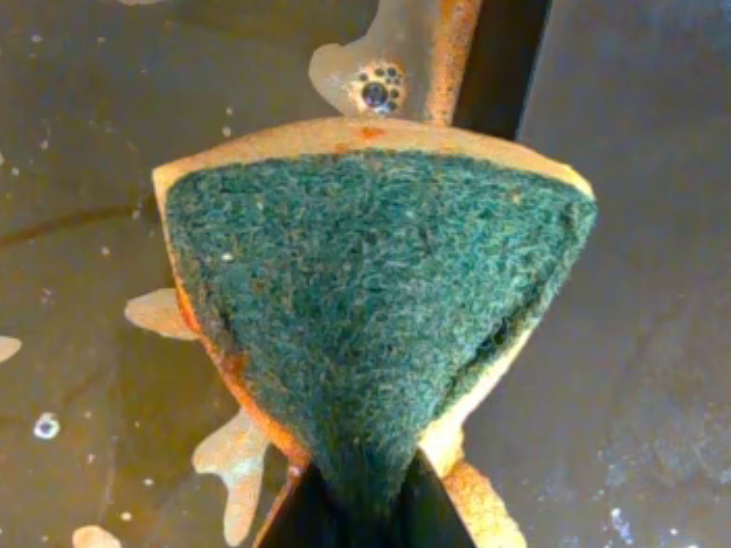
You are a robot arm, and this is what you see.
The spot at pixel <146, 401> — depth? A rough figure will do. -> 7 inches
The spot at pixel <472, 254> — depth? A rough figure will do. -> 3 inches
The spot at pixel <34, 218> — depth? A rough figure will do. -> 7 inches
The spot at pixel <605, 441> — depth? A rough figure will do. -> 8 inches
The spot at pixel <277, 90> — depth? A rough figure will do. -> 7 inches
